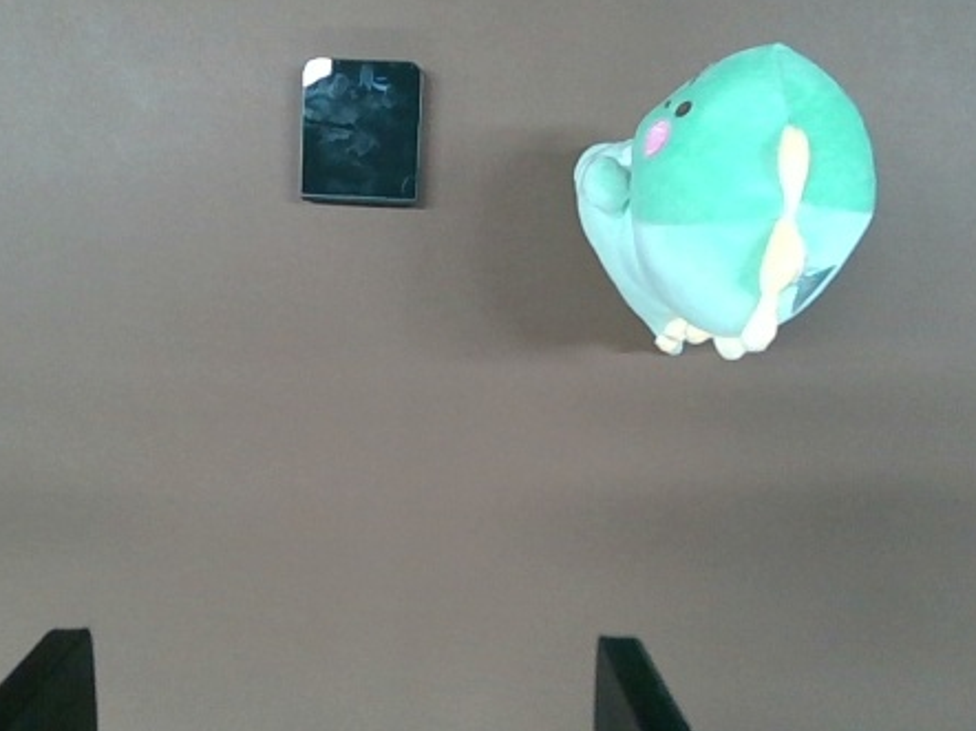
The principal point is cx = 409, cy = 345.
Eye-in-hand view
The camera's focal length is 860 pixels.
Input: where is the green plush toy relative to the camera? answer as x, y, z in inches, using x right, y down, z forward.
Output: (5.2, -2.1, 13.9)
Input: Please provide the camera-relative position of the phone as an (x, y, z) triple in inches, using the convention x right, y down, z forward.
Output: (-1.1, -5.8, 20.5)
